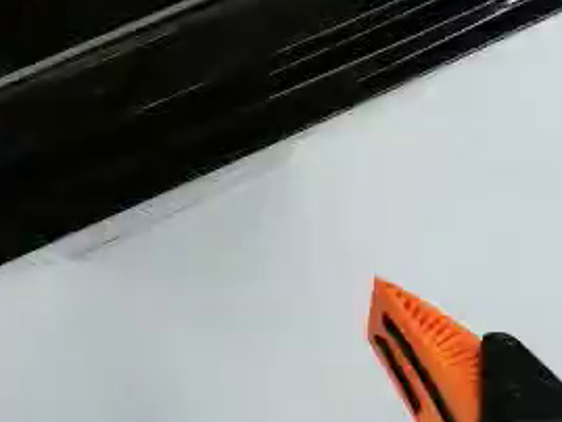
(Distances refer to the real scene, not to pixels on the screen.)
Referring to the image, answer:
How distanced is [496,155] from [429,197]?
164 mm

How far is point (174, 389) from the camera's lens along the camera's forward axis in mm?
892

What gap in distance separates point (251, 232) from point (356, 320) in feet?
0.83

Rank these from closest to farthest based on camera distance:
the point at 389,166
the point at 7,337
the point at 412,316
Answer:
the point at 412,316
the point at 7,337
the point at 389,166

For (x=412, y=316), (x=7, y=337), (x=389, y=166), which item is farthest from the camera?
(x=389, y=166)

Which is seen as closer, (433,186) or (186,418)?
(186,418)

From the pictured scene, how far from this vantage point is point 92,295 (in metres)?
0.86

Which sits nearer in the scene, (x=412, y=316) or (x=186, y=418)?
(x=412, y=316)

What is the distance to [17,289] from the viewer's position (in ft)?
2.70

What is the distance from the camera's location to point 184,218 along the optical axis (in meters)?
0.91

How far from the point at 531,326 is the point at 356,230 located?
0.39m

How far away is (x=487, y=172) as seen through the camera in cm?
108.4

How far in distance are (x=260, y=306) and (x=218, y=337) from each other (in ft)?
0.31

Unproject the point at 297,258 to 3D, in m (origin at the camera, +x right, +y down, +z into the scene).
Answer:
(0.025, 0.087, 0.968)

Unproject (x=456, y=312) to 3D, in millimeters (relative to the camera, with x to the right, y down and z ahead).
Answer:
(320, 190, 1050)

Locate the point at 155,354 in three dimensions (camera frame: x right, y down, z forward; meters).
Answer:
(-0.226, 0.258, 0.885)

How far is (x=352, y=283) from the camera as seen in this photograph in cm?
99.5

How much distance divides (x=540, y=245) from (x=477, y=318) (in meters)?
0.19

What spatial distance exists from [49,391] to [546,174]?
1.04m

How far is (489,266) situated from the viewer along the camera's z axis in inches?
42.34

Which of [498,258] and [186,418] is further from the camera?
[498,258]

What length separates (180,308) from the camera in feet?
2.96

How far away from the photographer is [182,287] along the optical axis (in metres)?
0.90
